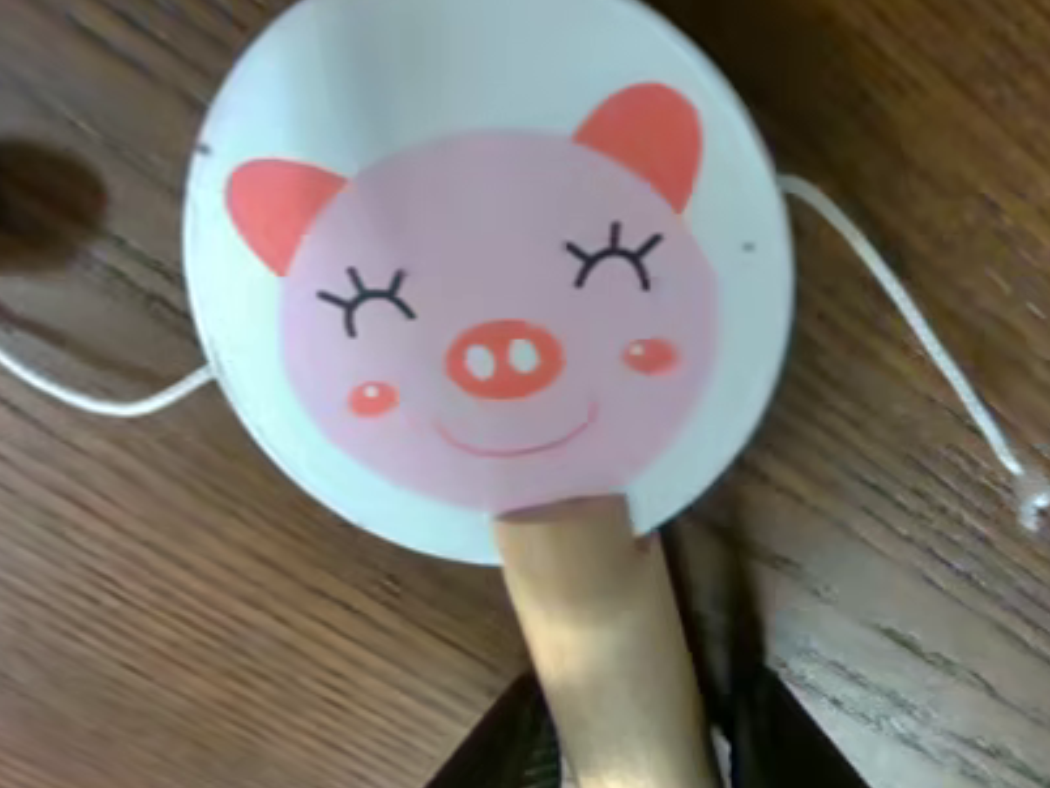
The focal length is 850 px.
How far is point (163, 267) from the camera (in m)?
0.077
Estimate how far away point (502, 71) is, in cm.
6.2
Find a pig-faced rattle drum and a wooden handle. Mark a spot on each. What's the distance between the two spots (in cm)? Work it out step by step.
Pig-faced rattle drum: pixel (489, 270), depth: about 6.7 cm
Wooden handle: pixel (588, 585), depth: about 7.8 cm
Difference in the image plane: about 2.8 cm
Depth difference = 7.8 - 6.7 = 1.1 cm
Straight-line distance = sqrt(difference in the image plane^2 + depth difference^2) = sqrt(2.8^2 + 1.1^2) = 3.0 cm
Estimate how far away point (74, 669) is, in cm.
9.2
